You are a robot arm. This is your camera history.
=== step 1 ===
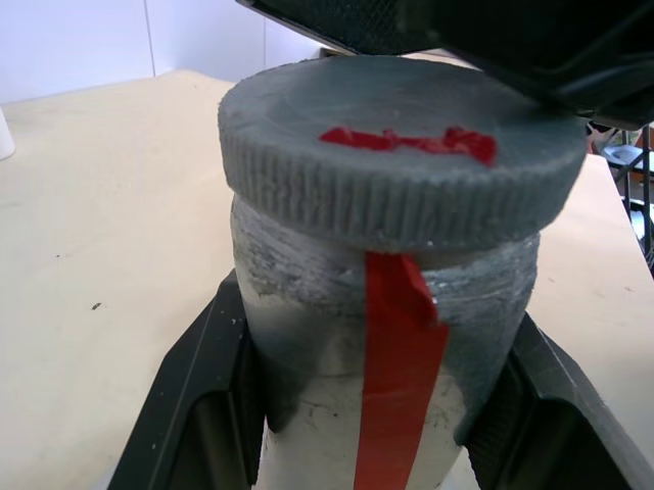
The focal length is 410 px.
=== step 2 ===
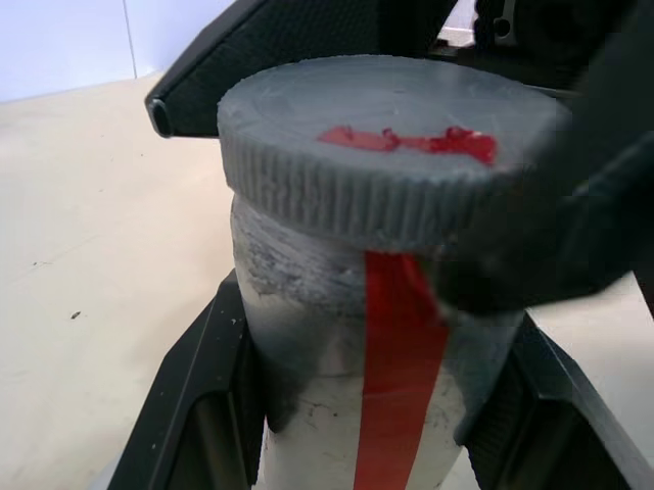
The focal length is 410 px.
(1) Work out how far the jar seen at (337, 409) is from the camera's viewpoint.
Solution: 6.1 cm
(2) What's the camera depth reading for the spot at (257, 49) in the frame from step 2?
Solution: 6.5 cm
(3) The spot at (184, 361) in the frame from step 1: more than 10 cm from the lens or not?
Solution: nope
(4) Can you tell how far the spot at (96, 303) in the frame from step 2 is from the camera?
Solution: 22.9 cm
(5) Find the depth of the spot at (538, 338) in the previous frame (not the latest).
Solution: 6.6 cm
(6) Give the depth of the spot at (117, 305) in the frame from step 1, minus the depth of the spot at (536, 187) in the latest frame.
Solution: 17.8 cm
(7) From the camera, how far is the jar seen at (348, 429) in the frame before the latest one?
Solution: 6.2 cm
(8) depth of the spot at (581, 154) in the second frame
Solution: 4.7 cm
